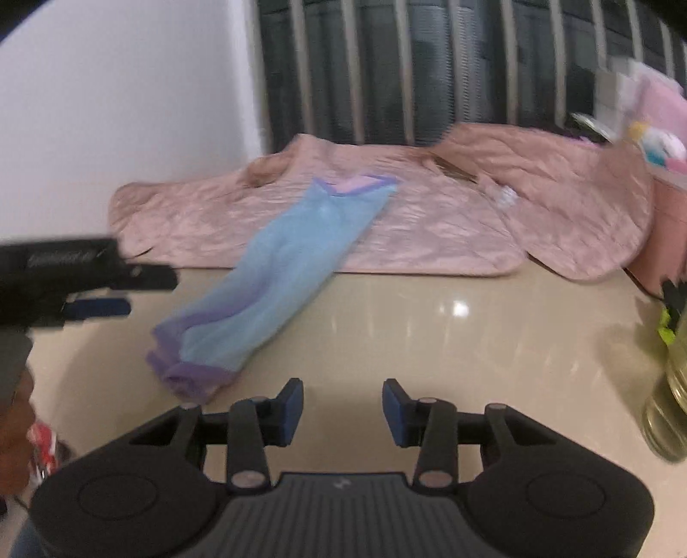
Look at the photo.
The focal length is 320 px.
**Question:** Depth of the jacket at <430, 223> from the viewer? (Unit: centimetres) No need to be exact.
**Answer:** ~38 cm

**Question:** How far off is the blue cloth at <279, 275> from whoever took this picture? (Unit: centimetres) No need to be exact.
**Answer:** ~30 cm

**Question:** How far does the camera sit from pixel <417, 354>? (Unit: centimetres) No need to be exact.
**Answer:** ~22 cm

**Question:** Pixel <183, 200> is how far from the camera? (Unit: centimetres) No need to be exact.
**Answer:** ~61 cm

**Question:** Give me the depth of pixel <617, 362>. (Unit: centimetres) No need to be exact.
**Answer:** ~19 cm

